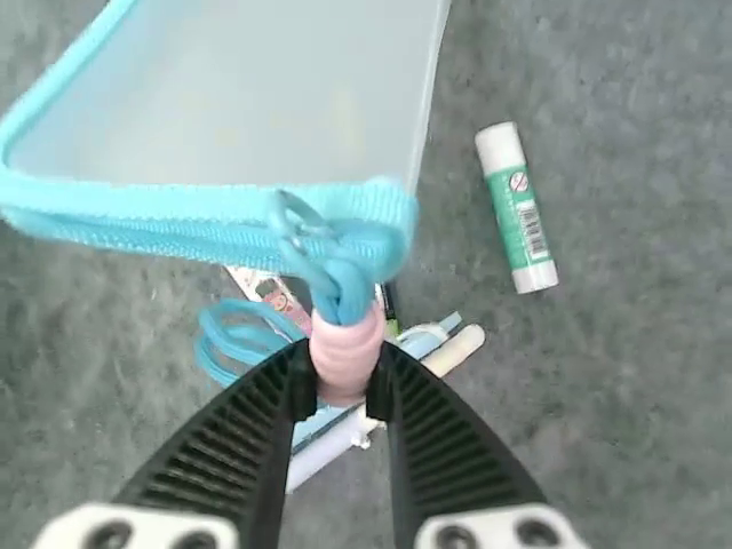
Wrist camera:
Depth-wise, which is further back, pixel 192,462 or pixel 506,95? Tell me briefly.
Pixel 506,95, by depth.

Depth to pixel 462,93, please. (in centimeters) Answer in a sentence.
I'd estimate 27.2 cm.

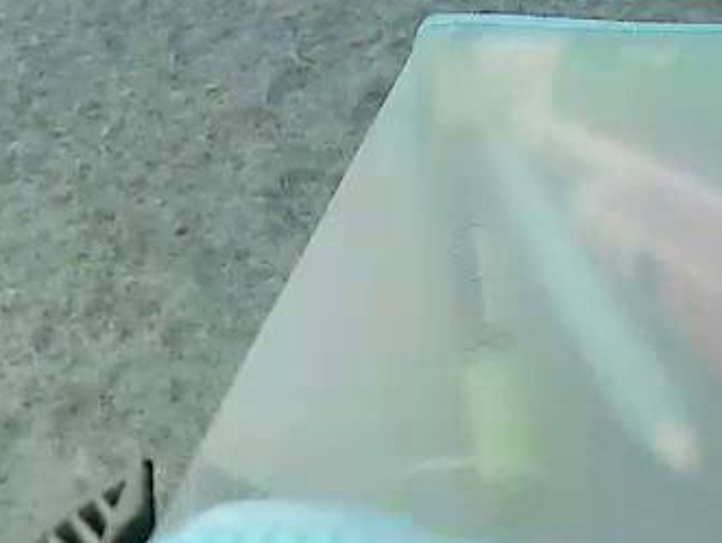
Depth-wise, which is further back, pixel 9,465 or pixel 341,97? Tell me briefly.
Pixel 341,97, by depth.

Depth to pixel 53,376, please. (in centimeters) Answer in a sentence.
I'd estimate 23.9 cm.

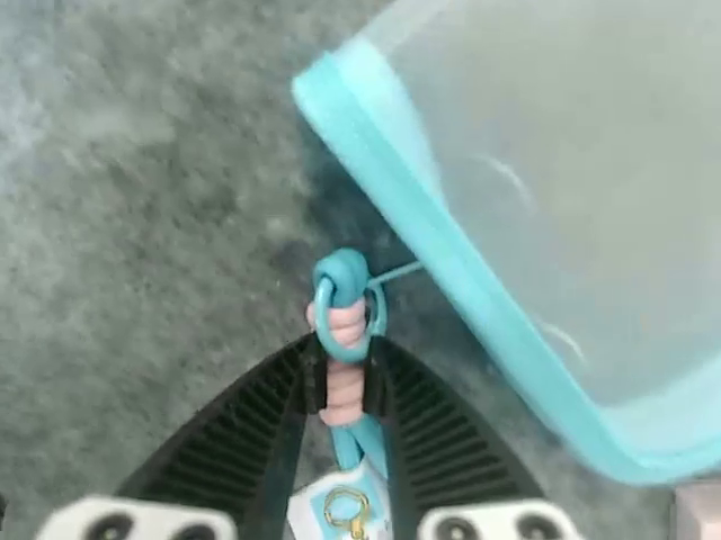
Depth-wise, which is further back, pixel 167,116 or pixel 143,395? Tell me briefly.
Pixel 143,395, by depth.

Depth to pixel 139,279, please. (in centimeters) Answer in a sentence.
I'd estimate 12.3 cm.

